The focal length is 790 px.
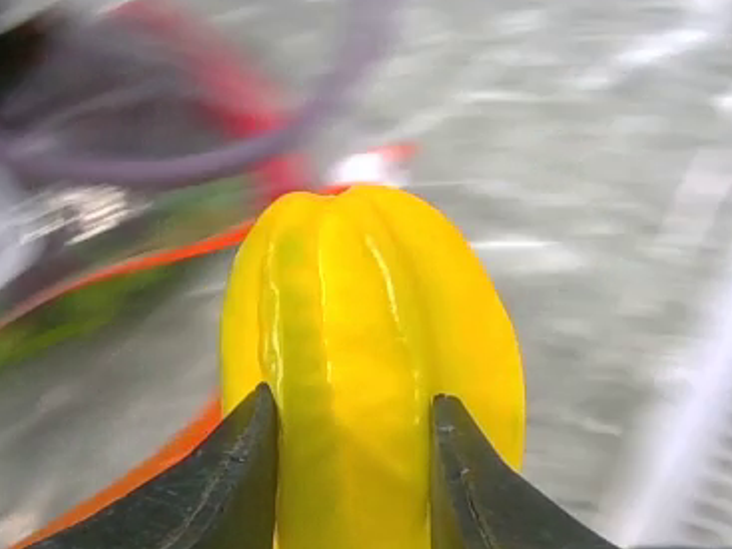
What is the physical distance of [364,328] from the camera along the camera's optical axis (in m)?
0.149

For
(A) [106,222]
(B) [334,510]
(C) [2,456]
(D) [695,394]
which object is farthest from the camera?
(C) [2,456]

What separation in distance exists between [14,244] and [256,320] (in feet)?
0.481

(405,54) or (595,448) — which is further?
(405,54)

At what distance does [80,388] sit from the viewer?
12.50 inches

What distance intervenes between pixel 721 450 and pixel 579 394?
5.9cm

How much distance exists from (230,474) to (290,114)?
0.267m

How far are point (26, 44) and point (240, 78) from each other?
0.101 metres

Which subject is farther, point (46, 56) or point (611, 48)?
point (611, 48)

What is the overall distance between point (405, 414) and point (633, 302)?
0.207 m

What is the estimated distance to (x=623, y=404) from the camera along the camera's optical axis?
31.0cm

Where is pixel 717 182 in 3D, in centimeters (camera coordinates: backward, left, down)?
(-33.8, -15.2, -4.0)

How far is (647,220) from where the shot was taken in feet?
1.094

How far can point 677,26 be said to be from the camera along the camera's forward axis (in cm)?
36.2

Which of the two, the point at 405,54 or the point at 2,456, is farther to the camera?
the point at 405,54

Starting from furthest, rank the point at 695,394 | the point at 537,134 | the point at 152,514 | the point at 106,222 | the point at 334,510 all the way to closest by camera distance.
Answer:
the point at 537,134, the point at 106,222, the point at 695,394, the point at 334,510, the point at 152,514

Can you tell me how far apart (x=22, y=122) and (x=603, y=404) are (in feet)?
0.797

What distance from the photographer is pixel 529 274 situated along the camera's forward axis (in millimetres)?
328

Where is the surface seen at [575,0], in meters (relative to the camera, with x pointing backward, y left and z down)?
(-0.368, -0.097, -0.126)

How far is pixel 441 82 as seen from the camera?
1.170 feet

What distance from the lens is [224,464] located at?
0.106m

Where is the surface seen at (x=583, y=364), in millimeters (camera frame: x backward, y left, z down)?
(-315, -88, 37)

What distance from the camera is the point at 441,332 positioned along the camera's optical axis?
0.529ft
